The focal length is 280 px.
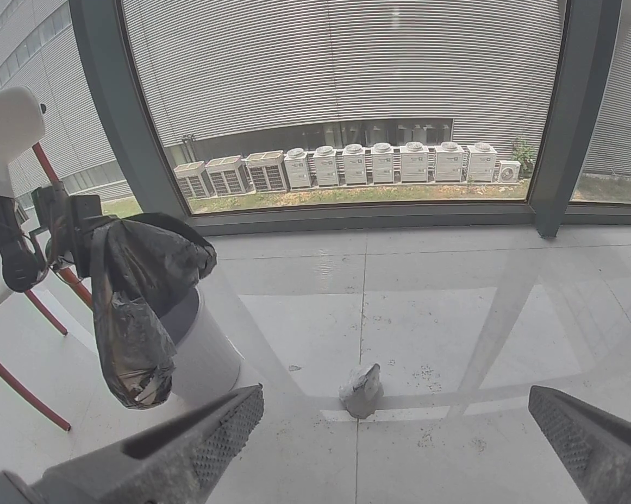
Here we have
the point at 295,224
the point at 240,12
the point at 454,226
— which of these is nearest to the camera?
the point at 240,12

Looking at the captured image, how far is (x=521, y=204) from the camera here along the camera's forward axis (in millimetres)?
867

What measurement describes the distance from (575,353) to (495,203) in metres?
0.619

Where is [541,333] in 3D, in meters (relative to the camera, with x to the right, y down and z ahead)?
(0.561, 0.214, 0.548)

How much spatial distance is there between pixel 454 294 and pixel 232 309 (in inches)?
25.85

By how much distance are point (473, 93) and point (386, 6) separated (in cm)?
37.1

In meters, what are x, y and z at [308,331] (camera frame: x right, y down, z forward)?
(-0.023, 0.209, 0.745)

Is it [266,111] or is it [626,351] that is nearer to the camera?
[626,351]

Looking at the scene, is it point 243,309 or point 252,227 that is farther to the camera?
point 252,227

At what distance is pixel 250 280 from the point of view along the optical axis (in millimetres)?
943

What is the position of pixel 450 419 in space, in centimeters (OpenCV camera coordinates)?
(26.1, 35.4, 48.4)

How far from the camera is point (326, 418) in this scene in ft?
1.842

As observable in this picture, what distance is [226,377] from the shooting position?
25.44 inches

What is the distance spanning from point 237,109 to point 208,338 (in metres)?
0.735

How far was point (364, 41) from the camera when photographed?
703mm

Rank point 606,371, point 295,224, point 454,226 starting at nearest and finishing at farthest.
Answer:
point 606,371, point 454,226, point 295,224

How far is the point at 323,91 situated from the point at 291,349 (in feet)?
2.494

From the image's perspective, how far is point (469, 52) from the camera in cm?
63.6

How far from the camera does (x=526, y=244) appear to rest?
0.786 metres

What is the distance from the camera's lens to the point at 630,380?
1.182 ft

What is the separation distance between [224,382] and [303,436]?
224mm

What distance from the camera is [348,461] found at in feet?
1.582

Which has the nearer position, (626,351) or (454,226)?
(626,351)
